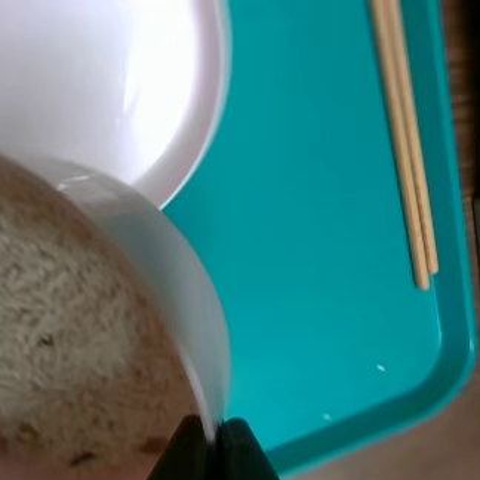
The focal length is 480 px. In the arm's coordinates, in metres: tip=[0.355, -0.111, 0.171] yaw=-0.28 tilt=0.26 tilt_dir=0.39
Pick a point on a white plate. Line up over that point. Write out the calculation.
White plate: at (83, 82)
Going straight down, the gripper lands at: (187, 371)
Offset right in the picture ≈ -0.027 m
Offset up in the picture ≈ 0.077 m
Picture right, in the arm's axes = (cos(yaw), sin(yaw)) = (cos(-0.28), sin(-0.28)) = (0.961, -0.276)
Picture up, in the arm's axes = (-sin(yaw), cos(yaw)) = (0.276, 0.961)
Move = offset right * picture right + offset up * picture up = -0.027 * (0.961, -0.276) + 0.077 * (0.276, 0.961) = (-0.005, 0.081) m
New position = tip + move = (0.355, -0.111) + (-0.005, 0.081) = (0.350, -0.030) m
Length of the move = sqrt((-0.005)^2 + 0.081^2) = 0.081 m
Lined up already (within 0.02 m)? 0.081 >= 0.02, so no
